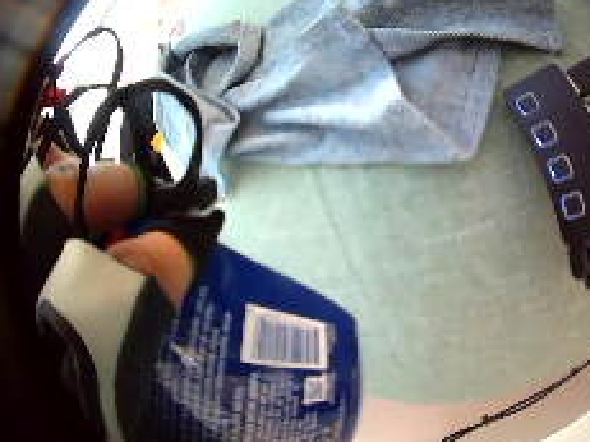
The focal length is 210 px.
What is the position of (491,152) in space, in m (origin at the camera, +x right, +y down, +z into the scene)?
(0.108, -0.037, 0.076)

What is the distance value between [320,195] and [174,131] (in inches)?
6.46

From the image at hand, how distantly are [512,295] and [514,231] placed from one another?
48 mm

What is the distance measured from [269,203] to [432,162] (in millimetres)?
143

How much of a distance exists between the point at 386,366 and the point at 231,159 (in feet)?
0.879

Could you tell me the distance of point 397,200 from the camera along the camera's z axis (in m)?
0.121

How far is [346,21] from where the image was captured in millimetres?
83

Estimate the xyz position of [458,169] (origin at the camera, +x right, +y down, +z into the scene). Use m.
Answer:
(0.093, -0.028, 0.092)

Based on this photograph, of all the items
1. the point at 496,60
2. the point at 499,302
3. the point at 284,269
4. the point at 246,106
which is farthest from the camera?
the point at 284,269

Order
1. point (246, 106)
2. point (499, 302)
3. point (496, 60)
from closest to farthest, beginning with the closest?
point (496, 60) → point (499, 302) → point (246, 106)

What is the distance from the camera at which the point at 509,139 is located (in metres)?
0.066

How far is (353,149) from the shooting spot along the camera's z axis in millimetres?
121

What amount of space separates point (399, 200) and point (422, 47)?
100mm

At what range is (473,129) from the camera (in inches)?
2.88

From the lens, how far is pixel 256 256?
0.232m

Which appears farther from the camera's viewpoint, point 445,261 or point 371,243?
point 371,243

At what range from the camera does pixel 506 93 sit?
54mm

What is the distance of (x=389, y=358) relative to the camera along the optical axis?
0.156 meters

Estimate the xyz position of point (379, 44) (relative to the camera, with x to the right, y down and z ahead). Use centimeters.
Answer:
(4.3, -10.3, 8.5)

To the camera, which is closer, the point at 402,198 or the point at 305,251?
the point at 402,198

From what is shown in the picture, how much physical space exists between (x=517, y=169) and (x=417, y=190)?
0.066 m

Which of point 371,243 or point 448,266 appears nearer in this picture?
point 448,266

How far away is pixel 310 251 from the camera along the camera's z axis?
179mm
